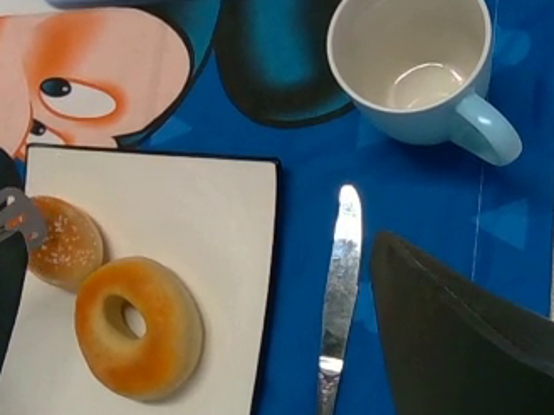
If this photo were flipped upside down, would the round bun located at (143, 367) appear below the small sugared bun located at (73, 252)? Return JSON. Answer: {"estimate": "no"}
A hand reaching in from which edge of the photo is less likely to knock the round bun located at (143, 367), left or right? Return JSON. Answer: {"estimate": "right"}
If the image is covered over from the top downward, is the round bun located at (143, 367) hidden before the small sugared bun located at (73, 252)? Return JSON. Answer: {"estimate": "no"}
